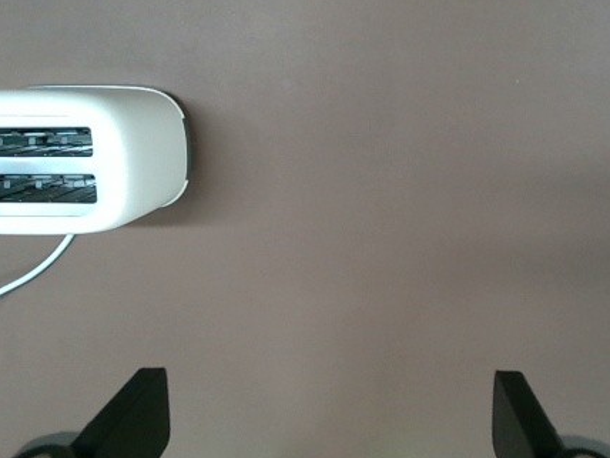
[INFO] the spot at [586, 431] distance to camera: 26.3 inches
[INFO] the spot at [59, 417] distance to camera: 29.8 inches
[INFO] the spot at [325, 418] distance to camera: 27.9 inches
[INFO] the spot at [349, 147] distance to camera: 24.7 inches
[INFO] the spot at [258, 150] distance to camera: 25.3 inches
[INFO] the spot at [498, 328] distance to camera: 25.7 inches
